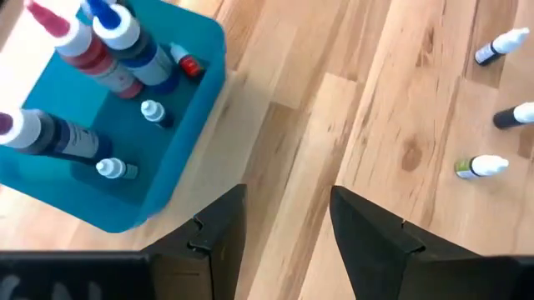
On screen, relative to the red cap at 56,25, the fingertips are lower.
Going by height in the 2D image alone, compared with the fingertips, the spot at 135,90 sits higher.
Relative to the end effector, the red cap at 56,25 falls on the left.
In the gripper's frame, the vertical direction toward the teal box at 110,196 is down.
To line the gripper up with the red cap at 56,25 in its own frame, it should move 15 cm left and 7 cm up.
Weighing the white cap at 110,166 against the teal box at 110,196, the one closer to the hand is the white cap.
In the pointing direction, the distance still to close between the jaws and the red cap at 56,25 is 10 cm.
